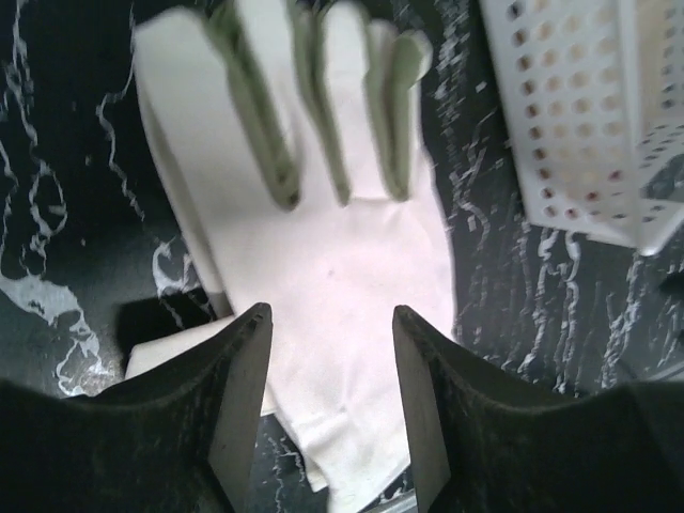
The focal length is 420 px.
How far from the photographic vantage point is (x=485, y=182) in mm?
291

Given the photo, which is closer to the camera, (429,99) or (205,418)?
(205,418)

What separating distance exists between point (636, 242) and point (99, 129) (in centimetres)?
29.8

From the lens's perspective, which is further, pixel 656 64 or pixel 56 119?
pixel 656 64

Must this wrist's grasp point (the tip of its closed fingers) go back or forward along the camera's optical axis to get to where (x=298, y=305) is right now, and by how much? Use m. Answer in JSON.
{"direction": "forward", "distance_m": 0.058}

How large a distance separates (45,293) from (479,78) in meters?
0.27

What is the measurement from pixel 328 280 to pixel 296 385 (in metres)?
0.05

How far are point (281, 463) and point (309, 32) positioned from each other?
224 millimetres

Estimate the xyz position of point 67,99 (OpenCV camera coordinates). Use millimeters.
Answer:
(-99, -60, 155)

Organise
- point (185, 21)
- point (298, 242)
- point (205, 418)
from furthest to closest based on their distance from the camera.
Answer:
point (298, 242), point (185, 21), point (205, 418)

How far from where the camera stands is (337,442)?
21.5cm

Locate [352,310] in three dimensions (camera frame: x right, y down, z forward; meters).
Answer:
(0.010, 0.027, 0.225)

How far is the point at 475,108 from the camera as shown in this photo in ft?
0.89

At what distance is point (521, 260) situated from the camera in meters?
0.33

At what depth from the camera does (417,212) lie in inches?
9.19

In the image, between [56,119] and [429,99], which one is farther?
[429,99]

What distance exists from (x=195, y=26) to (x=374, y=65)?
0.08 m

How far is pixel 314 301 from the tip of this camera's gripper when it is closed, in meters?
0.06

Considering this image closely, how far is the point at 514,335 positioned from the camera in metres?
0.35

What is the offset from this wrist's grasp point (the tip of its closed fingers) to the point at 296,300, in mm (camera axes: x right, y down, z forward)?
(-18, 1, 57)

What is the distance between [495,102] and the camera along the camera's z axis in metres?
0.28

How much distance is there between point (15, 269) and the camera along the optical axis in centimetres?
15.6

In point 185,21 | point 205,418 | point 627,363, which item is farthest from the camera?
point 627,363

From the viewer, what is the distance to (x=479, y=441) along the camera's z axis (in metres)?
0.06

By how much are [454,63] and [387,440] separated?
231mm

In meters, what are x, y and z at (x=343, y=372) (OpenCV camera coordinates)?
(0.005, 0.060, 0.225)

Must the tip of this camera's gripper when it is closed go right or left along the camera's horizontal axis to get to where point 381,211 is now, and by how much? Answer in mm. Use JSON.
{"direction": "right", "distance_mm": 25}
